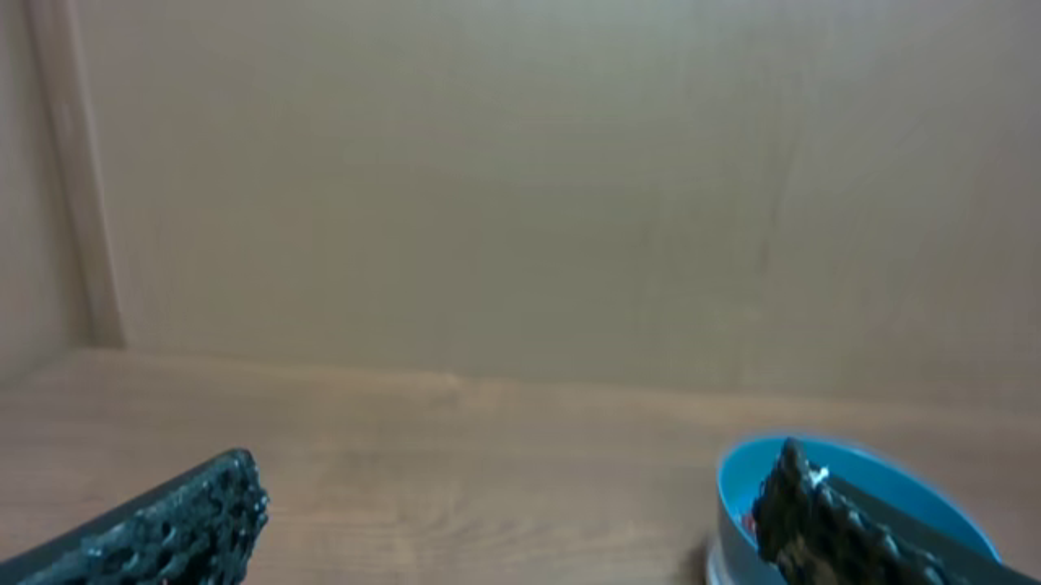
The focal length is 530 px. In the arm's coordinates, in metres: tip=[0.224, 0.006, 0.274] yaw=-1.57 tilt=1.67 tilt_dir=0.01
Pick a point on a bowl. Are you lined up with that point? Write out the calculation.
Bowl: pixel (753, 460)
Going straight down, the gripper lands: below the image
Offset right in the image ≈ 0.206 m
Offset up in the image ≈ 0.275 m
Image right, in the arm's axes = (cos(yaw), sin(yaw)) = (cos(-1.57), sin(-1.57)) = (0.001, -1.000)
Image up, in the arm's axes = (-sin(yaw), cos(yaw)) = (1.000, 0.001)
Move = offset right · image right + offset up · image up = 0.206 · (0.001, -1.000) + 0.275 · (1.000, 0.001) = (0.275, -0.206) m
Target = tip + move = (0.224, 0.006) + (0.275, -0.206) = (0.499, -0.200) m
Distance to move = √(0.275² + (-0.206)²) = 0.344 m
Lined up (within 0.02 m)? 0.344 ≥ 0.02, so no
